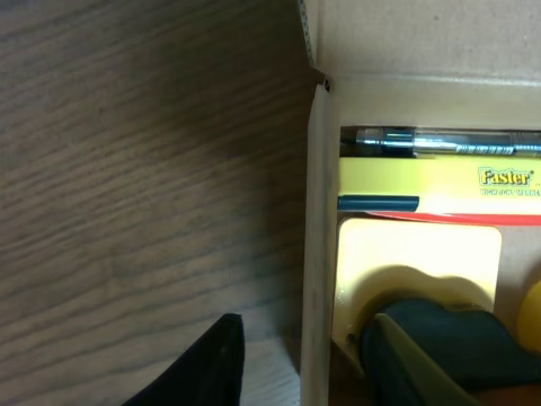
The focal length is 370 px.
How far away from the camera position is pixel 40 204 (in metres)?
0.194

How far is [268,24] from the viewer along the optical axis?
178 mm

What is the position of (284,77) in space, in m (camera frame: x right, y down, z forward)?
(0.007, -0.062, 0.180)

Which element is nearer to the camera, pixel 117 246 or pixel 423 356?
pixel 423 356

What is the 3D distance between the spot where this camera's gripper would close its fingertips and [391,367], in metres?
0.032

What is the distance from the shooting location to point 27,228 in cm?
19.6

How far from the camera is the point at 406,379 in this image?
0.060m

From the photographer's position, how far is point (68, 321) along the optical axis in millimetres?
200

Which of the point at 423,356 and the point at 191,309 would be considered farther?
the point at 191,309

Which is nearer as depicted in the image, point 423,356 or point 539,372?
point 423,356

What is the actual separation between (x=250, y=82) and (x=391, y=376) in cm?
15.0

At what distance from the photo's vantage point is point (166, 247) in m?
0.192

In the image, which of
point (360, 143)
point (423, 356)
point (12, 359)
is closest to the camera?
point (423, 356)

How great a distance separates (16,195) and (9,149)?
0.023 m

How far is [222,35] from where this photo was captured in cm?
18.0

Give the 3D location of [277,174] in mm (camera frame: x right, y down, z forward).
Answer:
(4, -14, 185)

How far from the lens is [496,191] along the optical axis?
0.141 metres

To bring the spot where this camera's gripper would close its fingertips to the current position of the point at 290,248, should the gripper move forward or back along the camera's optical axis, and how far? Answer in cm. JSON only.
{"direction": "forward", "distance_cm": 9.3}

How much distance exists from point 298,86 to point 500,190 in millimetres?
103

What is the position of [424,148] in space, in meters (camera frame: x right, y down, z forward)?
(0.063, -0.022, 0.145)

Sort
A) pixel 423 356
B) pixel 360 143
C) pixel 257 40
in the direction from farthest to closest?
pixel 257 40 → pixel 360 143 → pixel 423 356

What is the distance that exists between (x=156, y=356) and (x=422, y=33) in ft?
0.633

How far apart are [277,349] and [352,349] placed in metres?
0.042

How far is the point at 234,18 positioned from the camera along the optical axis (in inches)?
7.04

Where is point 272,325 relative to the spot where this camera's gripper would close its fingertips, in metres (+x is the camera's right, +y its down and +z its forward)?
(-0.006, 0.030, 0.098)

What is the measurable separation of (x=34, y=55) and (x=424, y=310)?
219 millimetres

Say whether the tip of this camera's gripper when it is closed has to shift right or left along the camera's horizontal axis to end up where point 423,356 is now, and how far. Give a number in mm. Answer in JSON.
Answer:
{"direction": "right", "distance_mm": 21}
